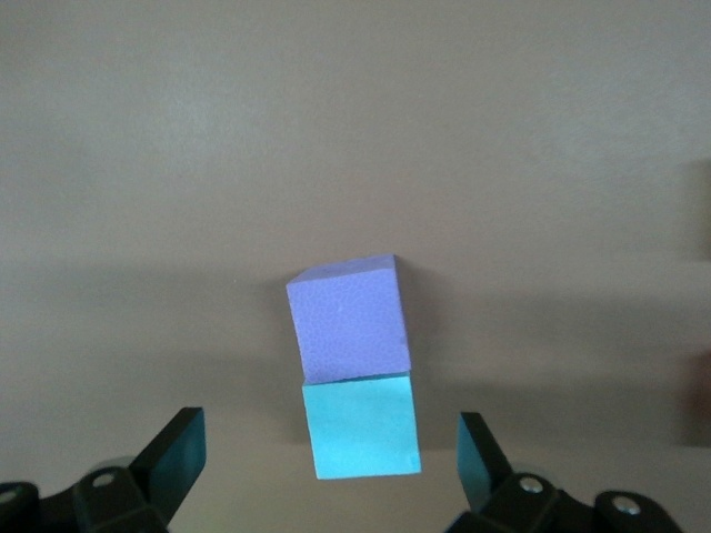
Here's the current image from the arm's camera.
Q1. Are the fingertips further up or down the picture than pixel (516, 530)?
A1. up

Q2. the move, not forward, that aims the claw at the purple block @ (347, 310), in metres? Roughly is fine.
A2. 0.00 m right and 0.03 m up

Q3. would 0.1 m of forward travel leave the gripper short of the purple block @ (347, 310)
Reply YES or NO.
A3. NO

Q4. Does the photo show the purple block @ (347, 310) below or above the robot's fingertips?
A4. above

